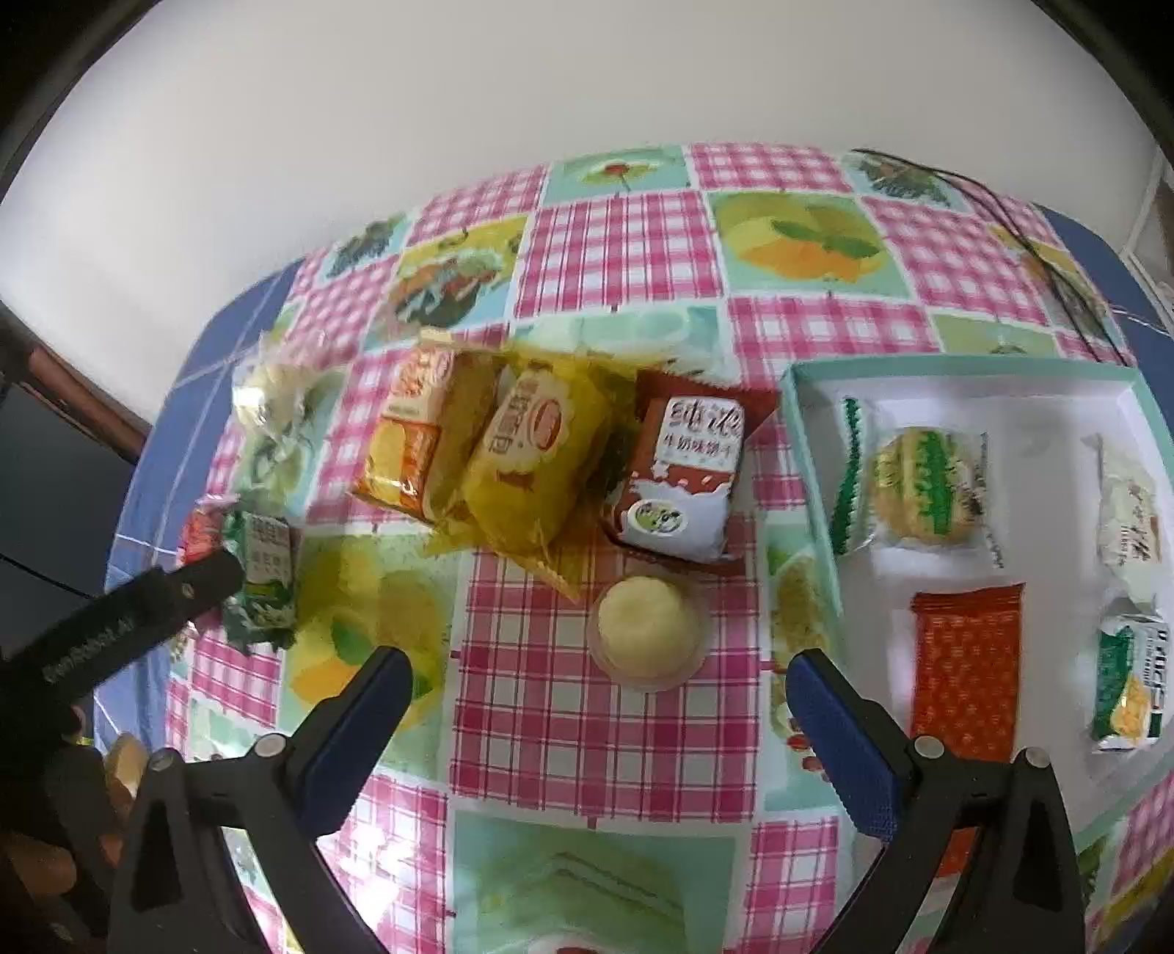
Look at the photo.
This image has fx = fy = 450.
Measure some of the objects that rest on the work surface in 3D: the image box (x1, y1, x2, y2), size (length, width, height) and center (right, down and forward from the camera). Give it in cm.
1. yellow wrapped bread: [426, 346, 638, 599]; [9.5, 7.2, 4.7]; [-2.9, -1.1, 18.4] cm

